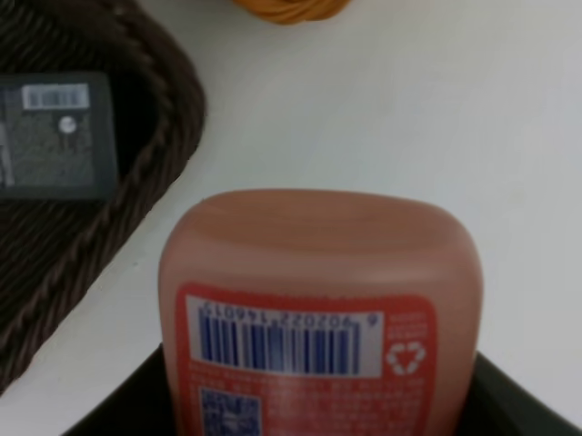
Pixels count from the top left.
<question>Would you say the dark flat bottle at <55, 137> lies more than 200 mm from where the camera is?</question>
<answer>yes</answer>
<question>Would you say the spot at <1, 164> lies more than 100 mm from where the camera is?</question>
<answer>yes</answer>
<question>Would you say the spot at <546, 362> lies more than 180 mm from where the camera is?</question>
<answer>yes</answer>
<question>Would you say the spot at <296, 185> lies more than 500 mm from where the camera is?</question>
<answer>no</answer>
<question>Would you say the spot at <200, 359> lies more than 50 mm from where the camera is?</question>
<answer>yes</answer>
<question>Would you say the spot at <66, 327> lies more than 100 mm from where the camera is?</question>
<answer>yes</answer>
